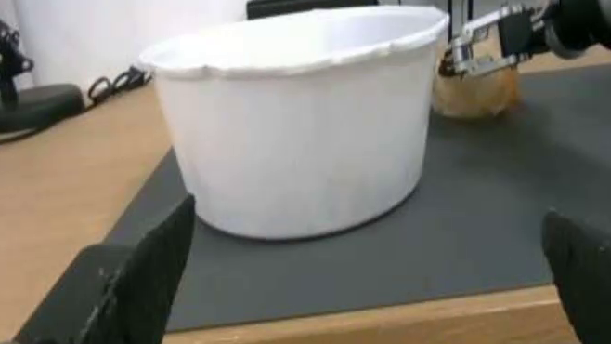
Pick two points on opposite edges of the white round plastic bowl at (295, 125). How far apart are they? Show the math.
Actual span ~ 18.5 cm
Edges: (174, 144), (429, 105)
Span in pixels = sqrt((429 - 174)**2 + (144 - 105)**2) = 258 px
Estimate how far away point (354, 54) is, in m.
0.263
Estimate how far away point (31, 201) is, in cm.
43.8
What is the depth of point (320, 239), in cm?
32.3
